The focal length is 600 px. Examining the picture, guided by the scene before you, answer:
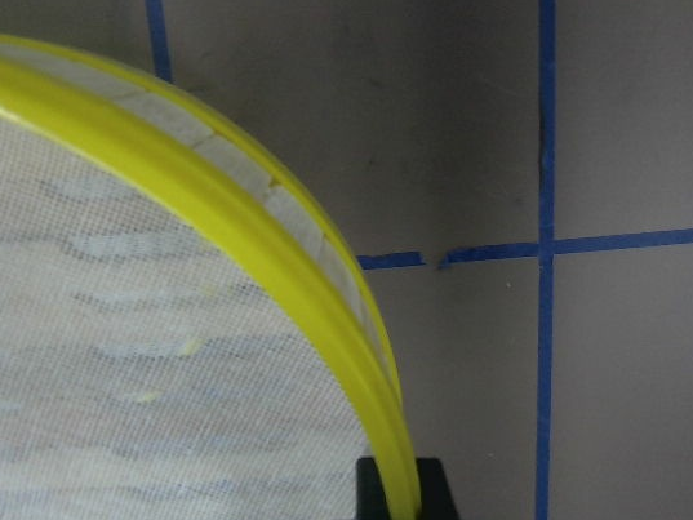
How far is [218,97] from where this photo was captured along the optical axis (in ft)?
1.227

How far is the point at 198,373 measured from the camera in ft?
0.550

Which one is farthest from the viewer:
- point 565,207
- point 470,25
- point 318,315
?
point 565,207

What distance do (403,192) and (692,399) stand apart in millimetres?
261

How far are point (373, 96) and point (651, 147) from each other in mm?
182

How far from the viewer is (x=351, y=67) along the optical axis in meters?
0.370

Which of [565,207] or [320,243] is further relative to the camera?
[565,207]

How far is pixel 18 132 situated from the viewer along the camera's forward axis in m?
0.142

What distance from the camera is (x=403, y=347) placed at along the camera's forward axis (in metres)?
0.415

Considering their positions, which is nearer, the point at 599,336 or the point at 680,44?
the point at 680,44

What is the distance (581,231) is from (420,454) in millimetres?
196

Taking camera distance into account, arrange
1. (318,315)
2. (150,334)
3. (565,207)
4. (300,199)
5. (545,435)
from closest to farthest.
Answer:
(318,315), (300,199), (150,334), (565,207), (545,435)

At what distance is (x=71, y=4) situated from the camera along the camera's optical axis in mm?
361

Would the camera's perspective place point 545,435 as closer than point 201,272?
No

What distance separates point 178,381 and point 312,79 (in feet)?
0.824

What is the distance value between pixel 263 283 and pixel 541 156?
31.3cm

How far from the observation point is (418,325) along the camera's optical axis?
1.347 ft

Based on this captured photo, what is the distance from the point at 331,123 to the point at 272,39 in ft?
0.198

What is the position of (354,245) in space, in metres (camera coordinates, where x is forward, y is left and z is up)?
(0.397, -0.005, 0.009)

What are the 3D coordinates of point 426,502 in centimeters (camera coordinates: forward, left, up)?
(13.2, -1.8, -5.4)

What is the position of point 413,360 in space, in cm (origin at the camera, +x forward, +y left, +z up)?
(41.7, -4.7, -7.1)

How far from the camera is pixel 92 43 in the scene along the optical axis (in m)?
0.366

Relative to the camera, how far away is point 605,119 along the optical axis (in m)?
0.377
